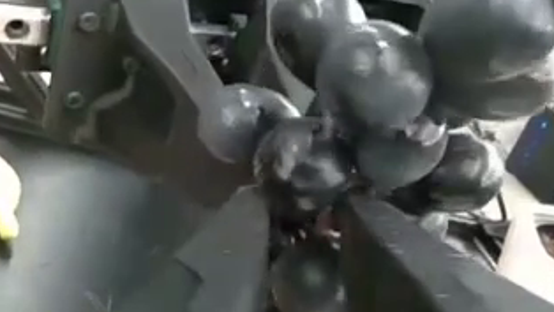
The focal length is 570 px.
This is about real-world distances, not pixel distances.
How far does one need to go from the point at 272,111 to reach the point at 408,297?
57mm

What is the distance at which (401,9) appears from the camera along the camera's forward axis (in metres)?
0.20

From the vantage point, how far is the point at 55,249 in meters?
0.43

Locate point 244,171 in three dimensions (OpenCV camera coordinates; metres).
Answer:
(-0.007, 0.003, 0.119)

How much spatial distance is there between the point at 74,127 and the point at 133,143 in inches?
0.82

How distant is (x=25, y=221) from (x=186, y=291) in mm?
418

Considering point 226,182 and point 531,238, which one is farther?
point 531,238

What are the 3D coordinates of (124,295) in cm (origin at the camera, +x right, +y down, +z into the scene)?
(-10.8, 9.8, 41.0)

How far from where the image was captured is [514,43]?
9.4 centimetres

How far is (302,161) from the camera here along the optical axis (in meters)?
0.10

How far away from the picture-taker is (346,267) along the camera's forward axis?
10.0 centimetres

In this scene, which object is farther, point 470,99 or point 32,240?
point 32,240

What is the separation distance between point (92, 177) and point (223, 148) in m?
0.44

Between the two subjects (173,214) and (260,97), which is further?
(173,214)

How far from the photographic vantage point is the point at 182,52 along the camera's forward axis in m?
0.14

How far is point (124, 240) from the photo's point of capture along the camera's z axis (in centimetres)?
46.4

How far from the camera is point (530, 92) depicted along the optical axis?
0.10m

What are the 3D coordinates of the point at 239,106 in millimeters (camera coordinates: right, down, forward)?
(-8, -10, 119)

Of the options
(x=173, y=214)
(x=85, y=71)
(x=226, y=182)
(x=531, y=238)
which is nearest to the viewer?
(x=226, y=182)

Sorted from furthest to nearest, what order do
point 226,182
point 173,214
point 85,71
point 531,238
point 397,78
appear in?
point 173,214
point 531,238
point 85,71
point 226,182
point 397,78

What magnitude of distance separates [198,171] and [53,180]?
413 mm

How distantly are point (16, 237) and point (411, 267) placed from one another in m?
0.41

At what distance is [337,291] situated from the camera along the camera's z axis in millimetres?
110
